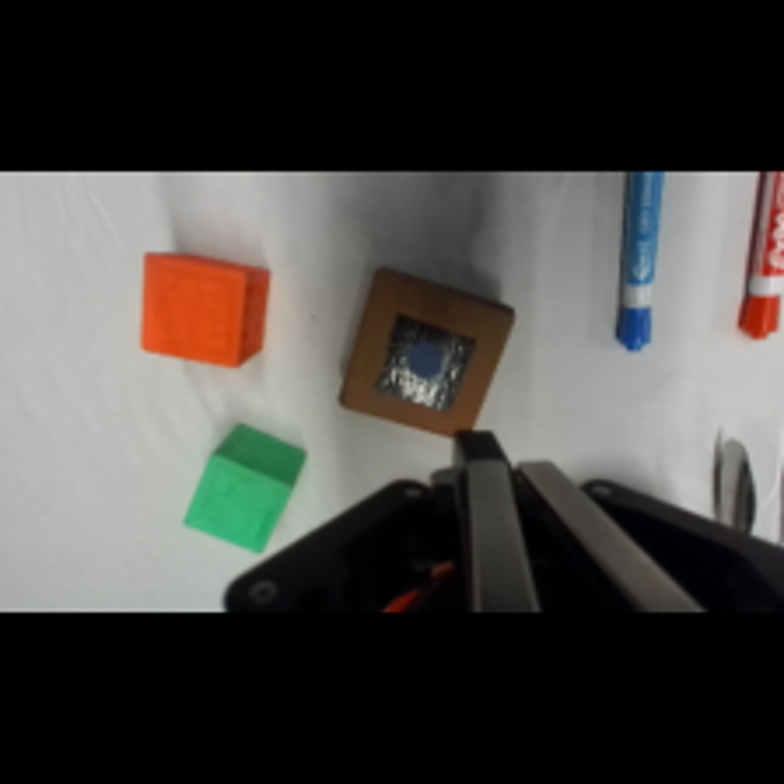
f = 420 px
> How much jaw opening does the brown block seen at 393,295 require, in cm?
9 centimeters
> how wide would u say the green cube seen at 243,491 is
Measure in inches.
2 inches
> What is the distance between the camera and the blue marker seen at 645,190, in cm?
26 centimeters
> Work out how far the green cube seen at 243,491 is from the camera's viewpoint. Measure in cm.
27 centimeters
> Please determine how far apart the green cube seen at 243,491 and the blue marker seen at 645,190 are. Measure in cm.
32 centimeters
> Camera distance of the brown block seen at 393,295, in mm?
254 millimeters
